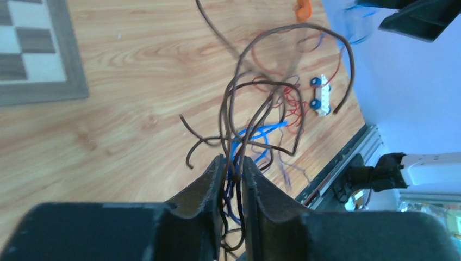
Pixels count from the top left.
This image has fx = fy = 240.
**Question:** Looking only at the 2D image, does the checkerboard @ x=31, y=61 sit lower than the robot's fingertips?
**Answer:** No.

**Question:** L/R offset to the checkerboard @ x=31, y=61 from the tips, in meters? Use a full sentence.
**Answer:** The left-right offset of the checkerboard @ x=31, y=61 with respect to the end effector is 0.225 meters to the left.

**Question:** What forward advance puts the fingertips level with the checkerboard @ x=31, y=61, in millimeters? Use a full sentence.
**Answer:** The approach-axis offset between the TCP and the checkerboard @ x=31, y=61 is 143 millimeters.

